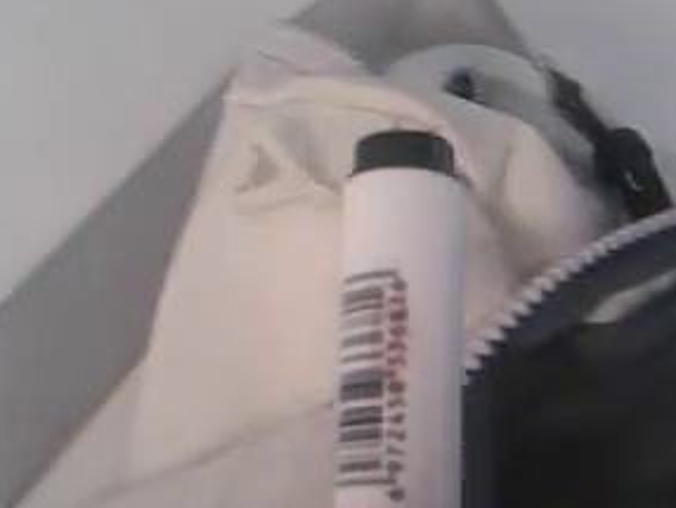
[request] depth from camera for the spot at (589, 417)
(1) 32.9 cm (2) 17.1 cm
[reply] 1
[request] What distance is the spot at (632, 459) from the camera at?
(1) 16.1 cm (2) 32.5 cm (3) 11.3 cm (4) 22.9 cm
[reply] 2
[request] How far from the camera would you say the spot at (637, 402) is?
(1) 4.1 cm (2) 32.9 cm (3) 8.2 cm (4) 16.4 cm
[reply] 2
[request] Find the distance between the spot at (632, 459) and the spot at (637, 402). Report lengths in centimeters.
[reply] 1.6 cm
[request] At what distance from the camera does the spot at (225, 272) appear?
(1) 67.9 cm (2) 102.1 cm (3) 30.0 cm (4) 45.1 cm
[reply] 3
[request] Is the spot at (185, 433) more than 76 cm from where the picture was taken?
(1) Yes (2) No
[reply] 2
